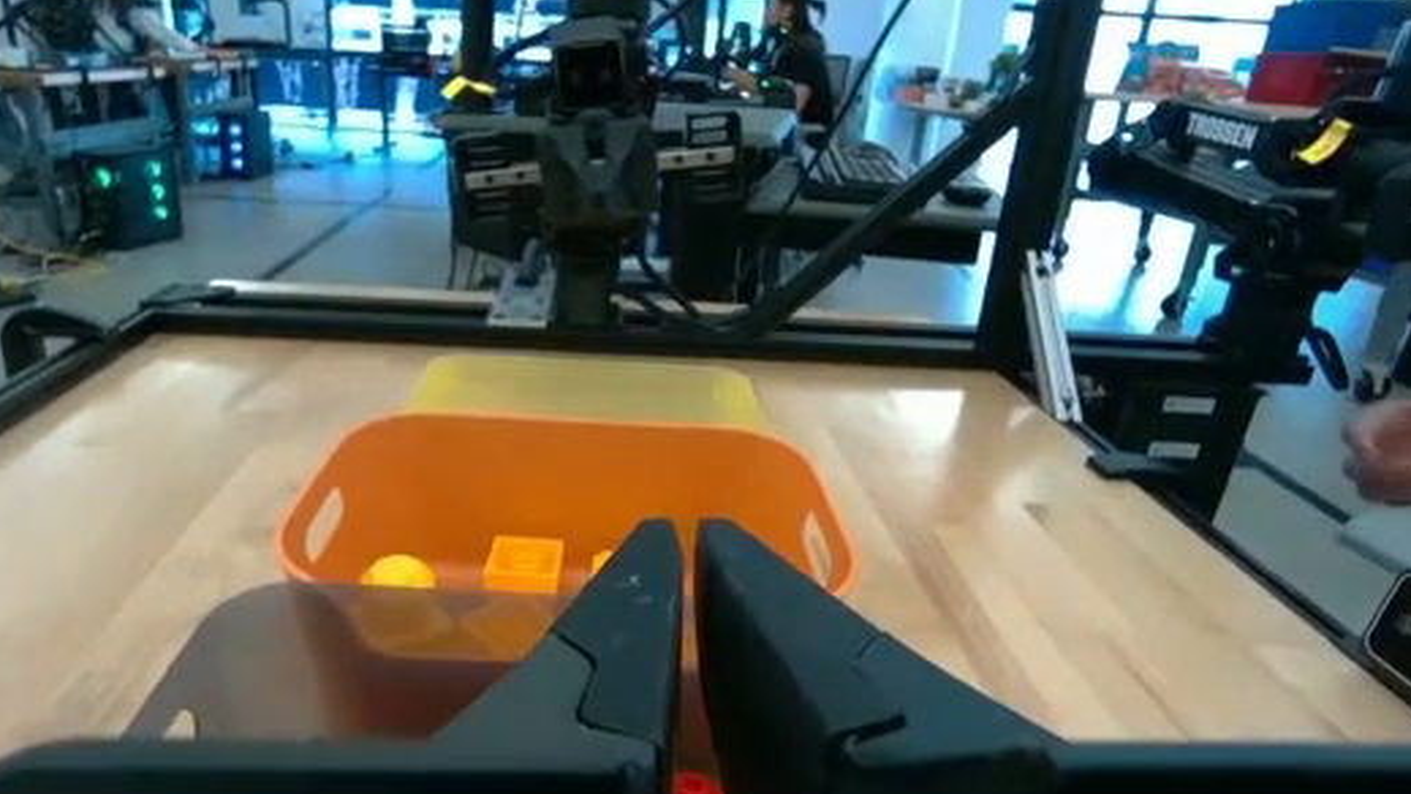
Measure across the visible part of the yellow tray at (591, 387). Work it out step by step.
Real span ≈ 18.9 cm
Opposite edges: (421, 380), (755, 397)
Apparent span = √((755 − 421)² + (397 − 380)²) = 334 px
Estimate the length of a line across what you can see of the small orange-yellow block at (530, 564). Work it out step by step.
Real span ≈ 3.4 cm
Opposite edges: (485, 564), (561, 564)
Apparent span = 561 − 485 = 76 px
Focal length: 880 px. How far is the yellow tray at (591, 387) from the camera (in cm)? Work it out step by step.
Depth = focal length × real span / apparent span = 880 × 18.9 / 334 = 49.8 cm
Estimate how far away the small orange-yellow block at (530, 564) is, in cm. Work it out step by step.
Depth = focal length × real span / apparent span = 880 × 3.4 / 76 = 39.4 cm
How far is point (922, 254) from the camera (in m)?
1.170
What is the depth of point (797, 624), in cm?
7.6
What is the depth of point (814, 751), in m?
0.064
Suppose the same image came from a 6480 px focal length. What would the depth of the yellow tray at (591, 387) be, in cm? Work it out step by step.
Depth = focal length × real span / apparent span = 6480 × 18.9 / 334 = 366.7 cm
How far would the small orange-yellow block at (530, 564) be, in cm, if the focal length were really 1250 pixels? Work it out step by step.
Depth = focal length × real span / apparent span = 1250 × 3.4 / 76 = 55.9 cm
